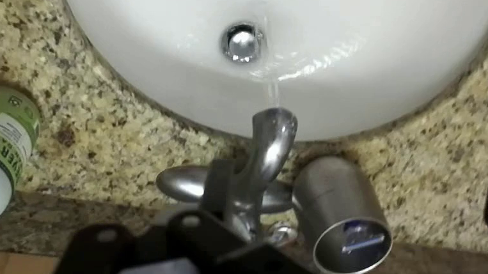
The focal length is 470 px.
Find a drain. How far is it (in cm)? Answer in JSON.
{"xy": [242, 38], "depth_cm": 44.6}
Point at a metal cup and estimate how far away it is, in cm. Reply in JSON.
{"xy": [342, 221], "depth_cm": 42.6}
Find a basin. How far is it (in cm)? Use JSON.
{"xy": [307, 4], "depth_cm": 43.4}
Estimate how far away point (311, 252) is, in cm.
44.5
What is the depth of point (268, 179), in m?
0.429
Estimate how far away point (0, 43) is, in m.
0.402
